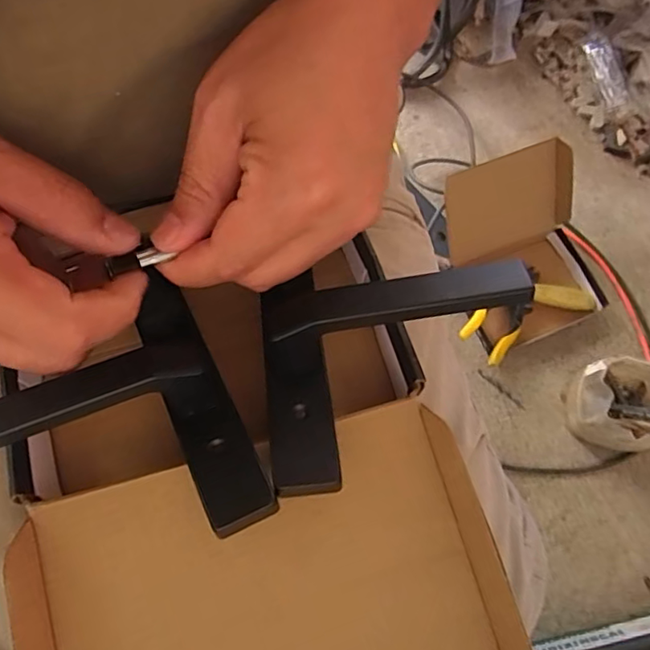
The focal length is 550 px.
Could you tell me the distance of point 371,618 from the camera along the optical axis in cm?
24.4

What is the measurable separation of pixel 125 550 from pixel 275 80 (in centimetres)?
21.0

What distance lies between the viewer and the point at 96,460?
273 millimetres

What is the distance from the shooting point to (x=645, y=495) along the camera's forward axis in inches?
32.57

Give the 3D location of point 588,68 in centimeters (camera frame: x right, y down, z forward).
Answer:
(46.4, -45.7, 102.8)

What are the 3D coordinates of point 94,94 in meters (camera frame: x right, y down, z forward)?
(-0.106, -0.106, 0.243)

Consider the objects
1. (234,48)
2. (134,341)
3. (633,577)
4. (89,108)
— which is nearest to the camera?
(234,48)

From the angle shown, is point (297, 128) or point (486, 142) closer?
point (297, 128)

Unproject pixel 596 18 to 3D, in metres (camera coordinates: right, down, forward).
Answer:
(0.480, -0.549, 1.033)

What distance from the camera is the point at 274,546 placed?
0.246m

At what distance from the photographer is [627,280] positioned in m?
0.936

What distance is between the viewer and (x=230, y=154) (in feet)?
0.747

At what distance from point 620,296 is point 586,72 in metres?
0.423

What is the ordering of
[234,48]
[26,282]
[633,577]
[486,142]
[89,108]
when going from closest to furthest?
[26,282] < [234,48] < [89,108] < [633,577] < [486,142]

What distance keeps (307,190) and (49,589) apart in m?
0.203

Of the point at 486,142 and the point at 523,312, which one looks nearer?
the point at 523,312

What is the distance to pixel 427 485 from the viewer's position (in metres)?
0.258

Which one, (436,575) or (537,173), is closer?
(436,575)

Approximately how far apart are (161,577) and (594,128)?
1052 mm

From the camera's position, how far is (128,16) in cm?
22.8

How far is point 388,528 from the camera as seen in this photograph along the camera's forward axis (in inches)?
9.94

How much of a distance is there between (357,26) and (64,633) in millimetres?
284

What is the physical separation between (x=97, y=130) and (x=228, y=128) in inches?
3.11
